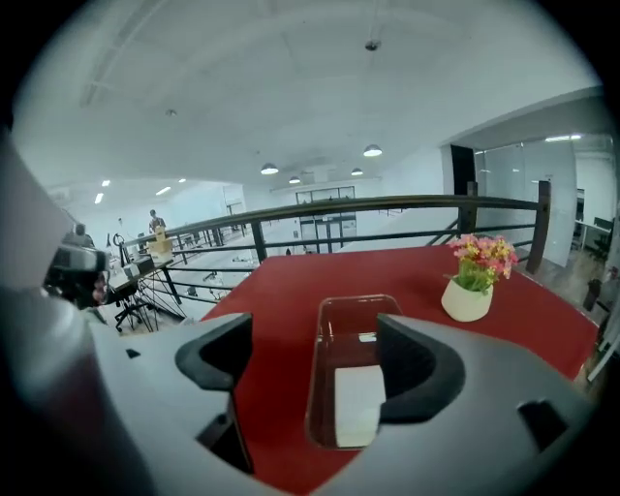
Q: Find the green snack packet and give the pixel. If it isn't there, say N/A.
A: N/A
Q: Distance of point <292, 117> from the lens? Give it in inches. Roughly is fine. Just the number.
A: 127
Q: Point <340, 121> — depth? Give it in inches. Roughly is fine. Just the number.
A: 139
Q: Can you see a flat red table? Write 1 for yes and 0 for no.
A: 1
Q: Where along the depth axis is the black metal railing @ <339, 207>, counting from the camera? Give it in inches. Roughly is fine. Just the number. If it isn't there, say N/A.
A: 32
